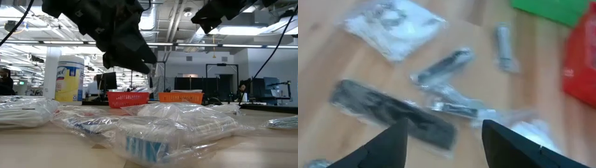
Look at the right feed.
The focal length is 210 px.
A string stretched from the dark flat packet at 393,112 to the white square packet at 393,18 would measure 11.7 cm.
The difference in camera distance, the spot at 475,46 minus the spot at 363,85, is 8.1 cm.
The white square packet at 393,18 sits 24.5 cm from the camera.
In this image, the depth of the dark flat packet at 393,112 is roughly 20.0 cm.
The vector from the spot at 534,26 to the spot at 309,88 has a length of 33.5 cm.
